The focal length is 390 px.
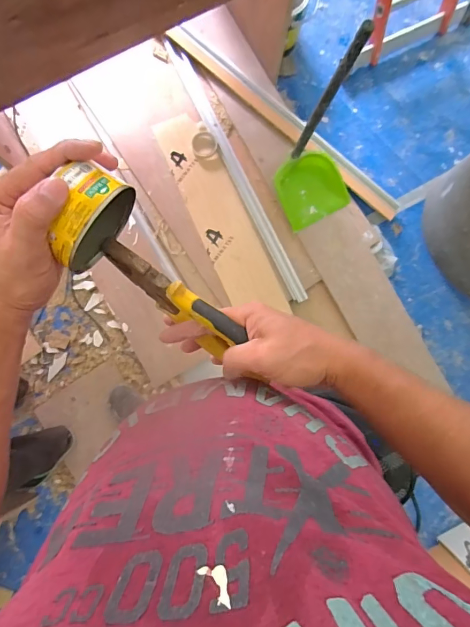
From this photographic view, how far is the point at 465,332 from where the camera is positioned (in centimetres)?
133.1

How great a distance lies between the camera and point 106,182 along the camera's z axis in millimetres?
291

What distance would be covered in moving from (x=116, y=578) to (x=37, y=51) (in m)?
0.966

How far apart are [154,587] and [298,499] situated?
0.310ft

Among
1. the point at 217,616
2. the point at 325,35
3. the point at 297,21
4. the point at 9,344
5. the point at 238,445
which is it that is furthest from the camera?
the point at 325,35

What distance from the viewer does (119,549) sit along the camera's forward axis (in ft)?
0.702

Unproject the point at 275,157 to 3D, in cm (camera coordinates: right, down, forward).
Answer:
(13.6, -51.8, 130.1)

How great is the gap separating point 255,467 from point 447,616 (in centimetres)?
12.2

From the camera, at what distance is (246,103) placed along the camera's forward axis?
1325 mm

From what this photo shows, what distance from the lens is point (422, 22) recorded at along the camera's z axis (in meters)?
1.382

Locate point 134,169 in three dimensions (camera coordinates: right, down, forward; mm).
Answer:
(-326, -466, 1264)

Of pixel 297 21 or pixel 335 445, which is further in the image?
pixel 297 21

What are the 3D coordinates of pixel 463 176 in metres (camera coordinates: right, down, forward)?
(0.688, -0.412, 1.180)

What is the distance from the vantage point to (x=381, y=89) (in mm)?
1390

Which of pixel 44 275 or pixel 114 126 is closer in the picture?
pixel 44 275

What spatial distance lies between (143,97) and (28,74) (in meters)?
0.522

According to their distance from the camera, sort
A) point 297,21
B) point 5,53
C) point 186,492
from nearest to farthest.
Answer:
1. point 186,492
2. point 5,53
3. point 297,21

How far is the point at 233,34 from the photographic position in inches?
51.48

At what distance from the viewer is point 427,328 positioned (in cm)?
135.0

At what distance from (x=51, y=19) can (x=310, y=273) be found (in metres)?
0.918

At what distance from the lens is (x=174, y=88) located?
131.3cm

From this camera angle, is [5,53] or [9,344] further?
[5,53]

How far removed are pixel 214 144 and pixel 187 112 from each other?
0.145m
